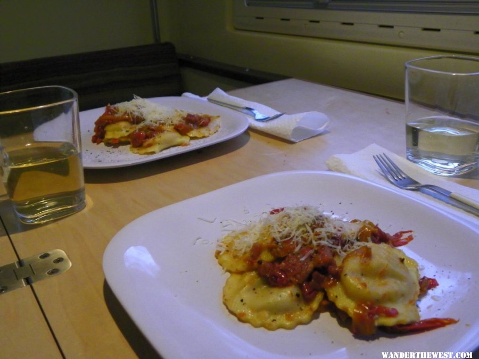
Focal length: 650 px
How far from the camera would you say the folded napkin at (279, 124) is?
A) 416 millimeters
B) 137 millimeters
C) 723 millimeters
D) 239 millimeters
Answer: C) 723 millimeters
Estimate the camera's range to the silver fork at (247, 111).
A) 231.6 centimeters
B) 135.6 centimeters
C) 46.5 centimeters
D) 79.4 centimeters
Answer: D) 79.4 centimeters
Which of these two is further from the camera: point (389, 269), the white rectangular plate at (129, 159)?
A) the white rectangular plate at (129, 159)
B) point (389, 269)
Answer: A) the white rectangular plate at (129, 159)
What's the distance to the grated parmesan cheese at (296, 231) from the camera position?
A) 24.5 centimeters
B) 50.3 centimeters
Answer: B) 50.3 centimeters
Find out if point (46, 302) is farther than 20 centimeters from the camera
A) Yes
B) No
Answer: A) Yes
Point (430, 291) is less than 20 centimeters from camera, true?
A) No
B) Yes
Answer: A) No
